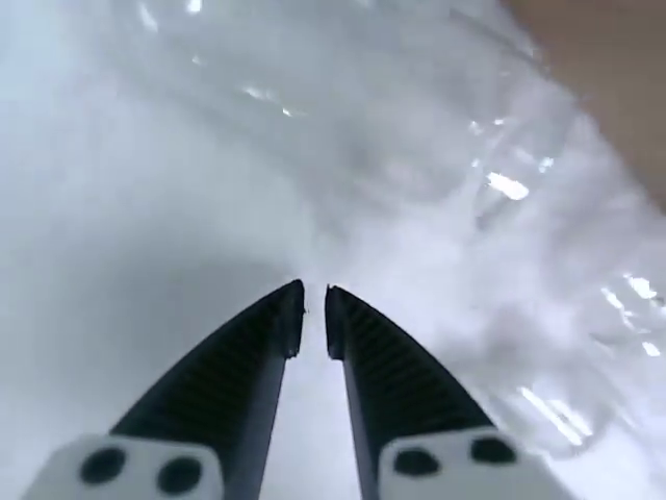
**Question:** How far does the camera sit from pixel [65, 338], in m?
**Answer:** 0.140 meters, roughly.

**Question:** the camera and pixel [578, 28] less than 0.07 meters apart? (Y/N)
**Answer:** N

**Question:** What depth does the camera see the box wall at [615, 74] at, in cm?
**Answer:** Depth: 12.7 centimeters.

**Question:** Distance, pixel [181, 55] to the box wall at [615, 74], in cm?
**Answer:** My estimate is 11.8 centimeters.

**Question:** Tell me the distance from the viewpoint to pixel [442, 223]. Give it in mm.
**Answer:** It's roughly 137 millimeters from the lens.

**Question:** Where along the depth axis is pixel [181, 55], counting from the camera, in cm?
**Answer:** It's about 12.9 centimeters away.

